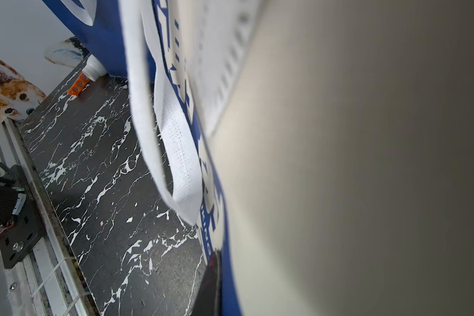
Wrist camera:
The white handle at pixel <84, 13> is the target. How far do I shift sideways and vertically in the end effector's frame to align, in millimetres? Left: 195 millimetres, up: 121 millimetres
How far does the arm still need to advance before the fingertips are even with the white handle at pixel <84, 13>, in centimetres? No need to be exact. 26 centimetres
